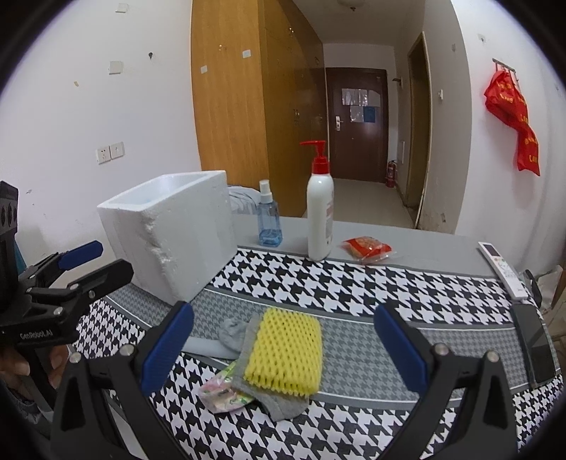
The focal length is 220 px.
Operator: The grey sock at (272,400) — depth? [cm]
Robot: About 15.8 cm
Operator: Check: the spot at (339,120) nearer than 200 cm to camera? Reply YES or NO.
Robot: NO
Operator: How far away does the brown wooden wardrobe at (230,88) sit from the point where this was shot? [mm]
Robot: About 1185 mm
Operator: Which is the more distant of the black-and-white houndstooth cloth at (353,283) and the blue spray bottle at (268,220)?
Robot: The blue spray bottle
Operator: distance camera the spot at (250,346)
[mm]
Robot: About 194 mm
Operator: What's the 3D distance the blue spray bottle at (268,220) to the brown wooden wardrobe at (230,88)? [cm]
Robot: About 131.3 cm
